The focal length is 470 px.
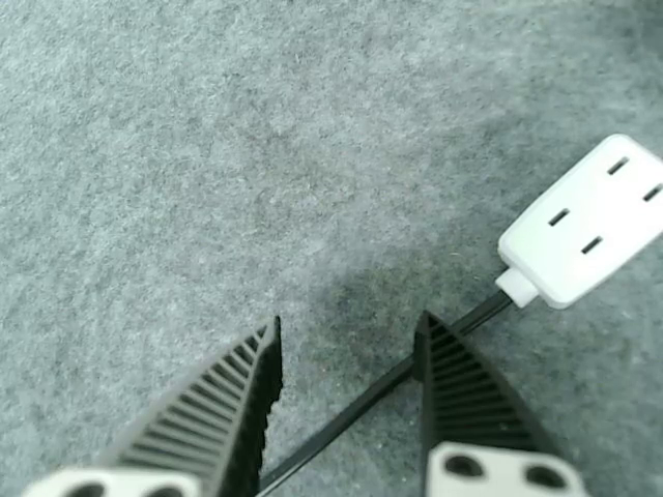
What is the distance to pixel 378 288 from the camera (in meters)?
0.169

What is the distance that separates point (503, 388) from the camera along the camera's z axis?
0.313ft

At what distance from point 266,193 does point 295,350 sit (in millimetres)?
68

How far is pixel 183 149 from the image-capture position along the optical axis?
222 millimetres

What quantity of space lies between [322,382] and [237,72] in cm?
15.3

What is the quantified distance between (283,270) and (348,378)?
0.161ft

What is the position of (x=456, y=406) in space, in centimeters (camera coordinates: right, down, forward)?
(2.5, 3.1, 9.2)

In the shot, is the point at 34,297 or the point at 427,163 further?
the point at 34,297

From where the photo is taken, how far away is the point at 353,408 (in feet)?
0.516

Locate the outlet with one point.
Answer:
[585, 222]

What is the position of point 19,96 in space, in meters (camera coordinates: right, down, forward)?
(-0.185, -0.092, 0.278)

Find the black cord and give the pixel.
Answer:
[342, 419]

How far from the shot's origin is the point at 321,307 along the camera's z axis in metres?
0.174

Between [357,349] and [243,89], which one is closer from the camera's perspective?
[357,349]

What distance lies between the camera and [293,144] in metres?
0.203

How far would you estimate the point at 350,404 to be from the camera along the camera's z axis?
15.9 centimetres

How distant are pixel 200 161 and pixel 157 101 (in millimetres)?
49

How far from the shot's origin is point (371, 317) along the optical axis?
0.167 m

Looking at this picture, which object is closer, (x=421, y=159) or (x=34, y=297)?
(x=421, y=159)
